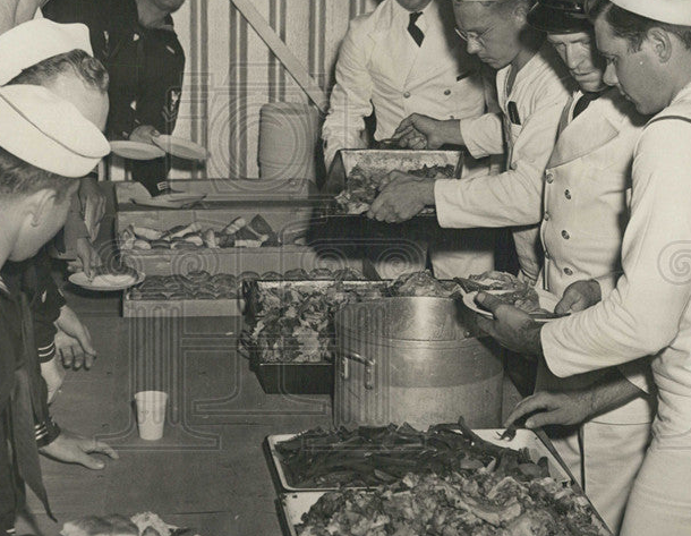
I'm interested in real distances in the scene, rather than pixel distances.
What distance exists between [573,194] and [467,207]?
22.8 inches

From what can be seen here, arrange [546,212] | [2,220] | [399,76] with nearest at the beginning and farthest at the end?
[2,220] → [546,212] → [399,76]

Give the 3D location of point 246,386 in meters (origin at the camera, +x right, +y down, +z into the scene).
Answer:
(-0.26, 0.32, 2.90)

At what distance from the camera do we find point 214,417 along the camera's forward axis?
267 centimetres

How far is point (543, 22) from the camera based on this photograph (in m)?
2.96

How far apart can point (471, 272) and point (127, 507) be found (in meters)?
2.63

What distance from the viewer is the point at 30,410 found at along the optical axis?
224cm

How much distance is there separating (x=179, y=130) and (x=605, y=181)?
3.49 metres

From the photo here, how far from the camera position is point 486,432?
246 cm

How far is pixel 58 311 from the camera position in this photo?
9.79 ft

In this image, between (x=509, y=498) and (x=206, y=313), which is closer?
(x=509, y=498)

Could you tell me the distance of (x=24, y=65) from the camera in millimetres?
2229

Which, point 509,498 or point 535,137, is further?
point 535,137

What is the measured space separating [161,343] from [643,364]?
1362mm

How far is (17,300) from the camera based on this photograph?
2150 mm

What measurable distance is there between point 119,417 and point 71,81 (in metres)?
0.86

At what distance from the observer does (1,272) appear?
2027 millimetres

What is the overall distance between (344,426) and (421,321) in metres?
0.48

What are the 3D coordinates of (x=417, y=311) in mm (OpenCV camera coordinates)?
(183, 110, 2816)

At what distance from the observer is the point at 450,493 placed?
208cm

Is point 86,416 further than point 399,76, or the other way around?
point 399,76

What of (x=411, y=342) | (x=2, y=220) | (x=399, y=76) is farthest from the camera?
(x=399, y=76)

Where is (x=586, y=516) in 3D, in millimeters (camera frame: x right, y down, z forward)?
(449, 465, 2086)
